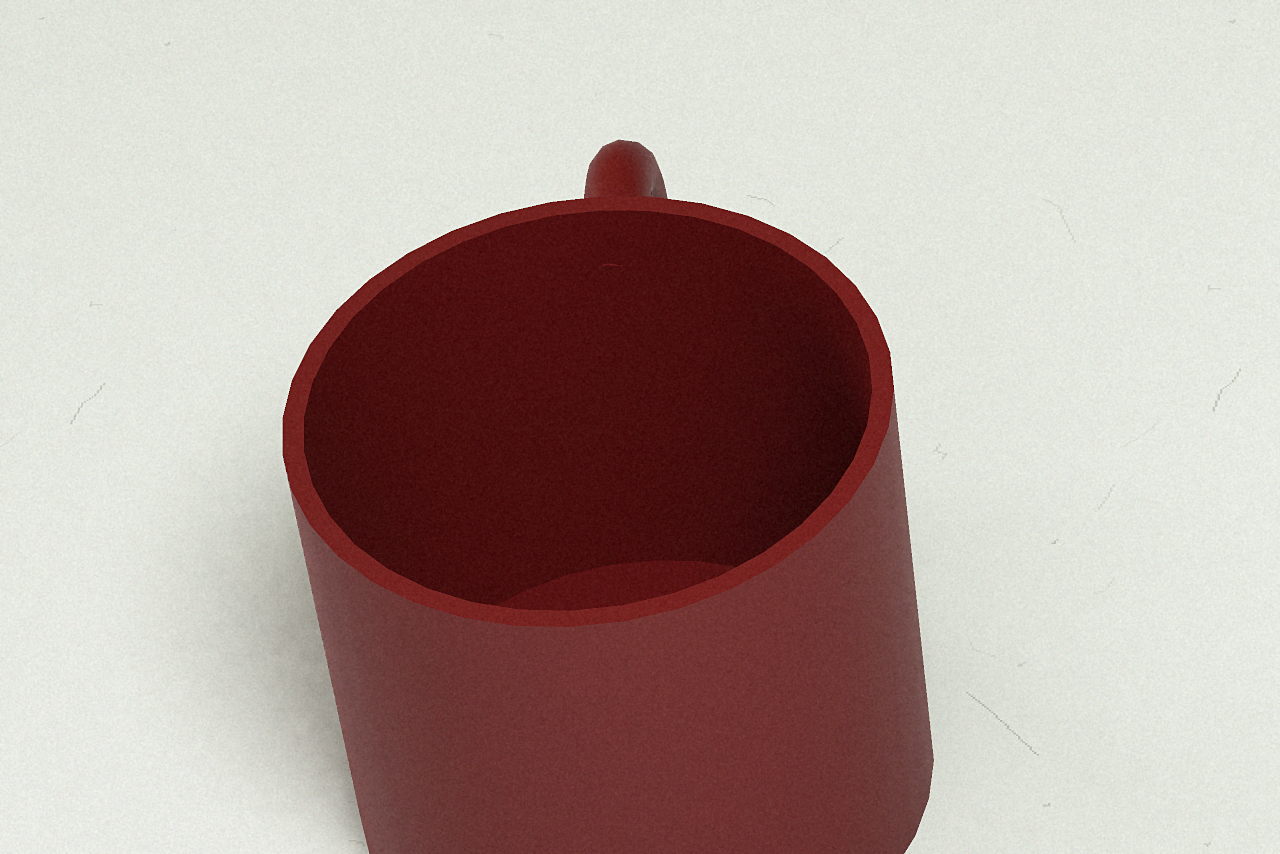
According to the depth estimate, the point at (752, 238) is 79.6 cm from the camera.
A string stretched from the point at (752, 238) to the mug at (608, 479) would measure 6.0 cm.
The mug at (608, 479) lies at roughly 84.0 cm from the camera.
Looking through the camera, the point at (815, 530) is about 75.2 cm away.
